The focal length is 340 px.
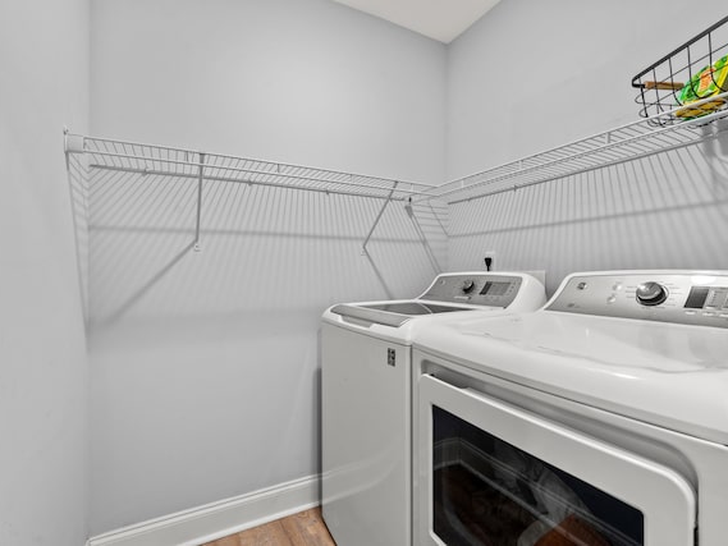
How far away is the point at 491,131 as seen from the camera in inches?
70.9

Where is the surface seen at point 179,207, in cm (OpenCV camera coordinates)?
(-76, -27, 143)

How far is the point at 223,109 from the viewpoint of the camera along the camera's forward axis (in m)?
1.52

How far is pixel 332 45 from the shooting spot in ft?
5.80

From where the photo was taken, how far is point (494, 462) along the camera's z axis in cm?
78

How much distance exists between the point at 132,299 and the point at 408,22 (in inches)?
78.2

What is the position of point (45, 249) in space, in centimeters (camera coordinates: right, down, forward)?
(-79, -6, 87)

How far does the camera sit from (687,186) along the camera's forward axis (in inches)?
42.1

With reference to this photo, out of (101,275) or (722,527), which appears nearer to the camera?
(722,527)

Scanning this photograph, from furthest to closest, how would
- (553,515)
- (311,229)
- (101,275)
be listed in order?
(311,229)
(101,275)
(553,515)

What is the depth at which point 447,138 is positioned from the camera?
213 cm

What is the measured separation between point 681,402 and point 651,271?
0.75 metres

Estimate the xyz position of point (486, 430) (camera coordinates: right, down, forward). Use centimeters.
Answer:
(26, 33, 71)

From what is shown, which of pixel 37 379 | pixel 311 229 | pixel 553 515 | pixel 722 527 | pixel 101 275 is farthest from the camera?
pixel 311 229

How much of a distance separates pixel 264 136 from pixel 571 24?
140cm

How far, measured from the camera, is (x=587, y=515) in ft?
1.98

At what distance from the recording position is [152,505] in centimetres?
138

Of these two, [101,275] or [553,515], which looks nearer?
[553,515]

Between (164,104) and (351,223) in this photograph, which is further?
(351,223)

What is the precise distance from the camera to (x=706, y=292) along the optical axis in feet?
2.88

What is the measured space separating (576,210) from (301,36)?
1509 mm

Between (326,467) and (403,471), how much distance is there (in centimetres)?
65

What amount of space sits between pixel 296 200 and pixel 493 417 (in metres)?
1.30
